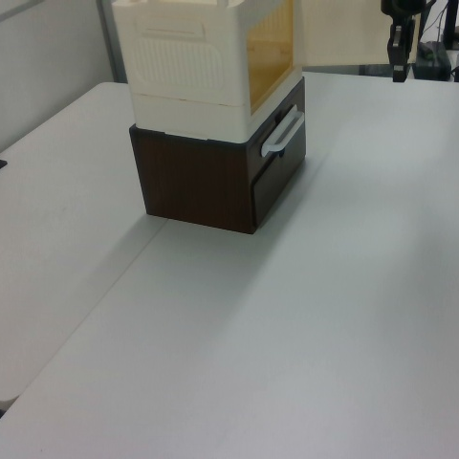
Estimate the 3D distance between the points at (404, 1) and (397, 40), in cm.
6.1
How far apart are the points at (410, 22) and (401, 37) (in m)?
0.041
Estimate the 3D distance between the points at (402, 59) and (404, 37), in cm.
3.6
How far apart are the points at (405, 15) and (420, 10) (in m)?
0.026
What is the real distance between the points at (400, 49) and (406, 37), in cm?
4.7
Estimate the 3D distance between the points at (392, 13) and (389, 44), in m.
0.049
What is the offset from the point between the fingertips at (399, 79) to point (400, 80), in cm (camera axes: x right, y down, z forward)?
0.0, 0.3, -0.6
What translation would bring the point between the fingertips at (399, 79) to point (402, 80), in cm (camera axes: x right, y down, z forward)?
0.3, 0.4, -0.8
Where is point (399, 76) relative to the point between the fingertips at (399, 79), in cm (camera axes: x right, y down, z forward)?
-0.4, -0.1, -1.6
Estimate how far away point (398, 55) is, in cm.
99.6
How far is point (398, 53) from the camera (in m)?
0.991
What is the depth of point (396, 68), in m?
1.045
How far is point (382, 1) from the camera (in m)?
0.973
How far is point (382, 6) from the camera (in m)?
0.977
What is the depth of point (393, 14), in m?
0.967
